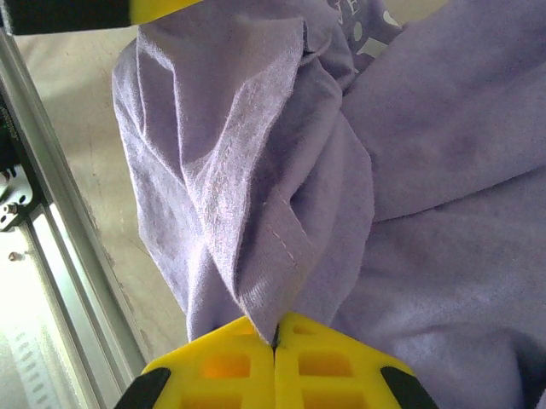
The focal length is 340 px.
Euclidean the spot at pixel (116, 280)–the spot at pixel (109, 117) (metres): 0.150
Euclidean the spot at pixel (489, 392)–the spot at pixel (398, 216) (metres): 0.082
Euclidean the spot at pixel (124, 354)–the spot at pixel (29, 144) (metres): 0.242
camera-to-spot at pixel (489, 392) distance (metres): 0.140
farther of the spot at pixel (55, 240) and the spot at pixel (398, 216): spot at pixel (55, 240)
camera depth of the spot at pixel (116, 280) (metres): 0.294
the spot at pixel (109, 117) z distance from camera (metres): 0.309
